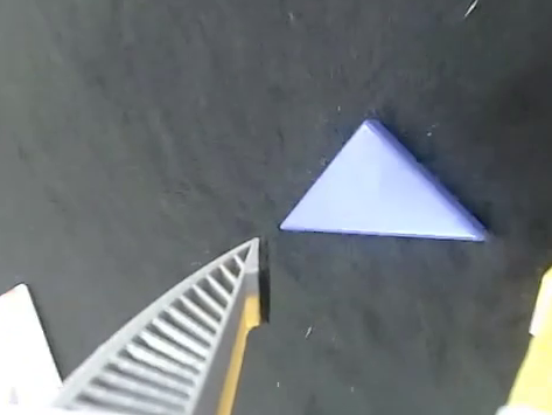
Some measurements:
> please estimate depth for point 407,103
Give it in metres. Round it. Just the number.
0.16
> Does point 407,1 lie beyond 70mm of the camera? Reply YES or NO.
YES
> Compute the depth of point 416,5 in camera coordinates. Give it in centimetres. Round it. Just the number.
15
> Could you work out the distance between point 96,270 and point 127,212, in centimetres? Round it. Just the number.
4
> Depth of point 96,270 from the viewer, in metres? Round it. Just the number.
0.25
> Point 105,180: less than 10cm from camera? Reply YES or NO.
NO
